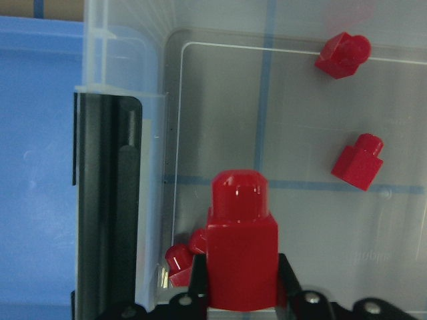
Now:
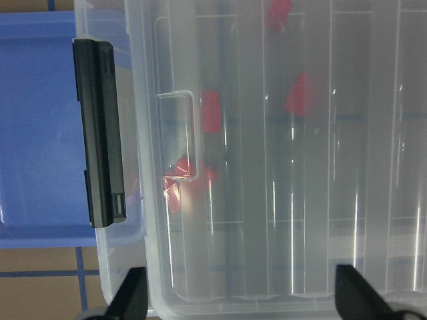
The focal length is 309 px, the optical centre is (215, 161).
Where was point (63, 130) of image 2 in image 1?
[39, 178]
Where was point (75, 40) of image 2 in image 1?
[83, 94]
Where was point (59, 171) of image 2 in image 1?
[28, 232]
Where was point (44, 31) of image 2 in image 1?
[24, 43]
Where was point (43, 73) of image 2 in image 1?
[18, 99]
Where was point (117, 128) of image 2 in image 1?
[135, 231]
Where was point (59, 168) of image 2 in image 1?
[28, 228]
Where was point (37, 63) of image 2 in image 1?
[9, 85]
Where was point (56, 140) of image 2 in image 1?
[28, 191]
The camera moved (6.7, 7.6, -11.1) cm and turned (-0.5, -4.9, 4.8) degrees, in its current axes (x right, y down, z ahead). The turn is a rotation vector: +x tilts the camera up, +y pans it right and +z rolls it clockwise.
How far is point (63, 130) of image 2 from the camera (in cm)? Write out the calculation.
Same point in image 1: (39, 178)
Lens distortion: small
Without the rotation = (39, 178) rotated by (0.5, 4.9, -4.8) degrees = (74, 188)
Shift in y = 188 − 130 = 58 px
Pixels from centre = 188 − 161 = 27 px
Depth = (focal length × move down − pixels from centre × move ahead) / shift = (309 × 7.6 − 27 × (-11.1)) / 58 = (2348.4 − (-299.7)) / 58 = 2648.1 / 58 = 45.7 cm
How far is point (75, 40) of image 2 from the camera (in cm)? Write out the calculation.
Same point in image 1: (83, 94)
Lens distortion: small
Without the rotation = (83, 94) rotated by (0.5, 4.9, -4.8) degrees = (108, 103)
Shift in y = 103 − 40 = 63 px
Pixels from centre = 103 − 161 = -58 px
Depth = (focal length × move down − pixels from centre × move ahead) / shift = (309 × 7.6 − (-58) × (-11.1)) / 63 = (2348.4 − 643.8) / 63 = 1704.6 / 63 = 27.1 cm
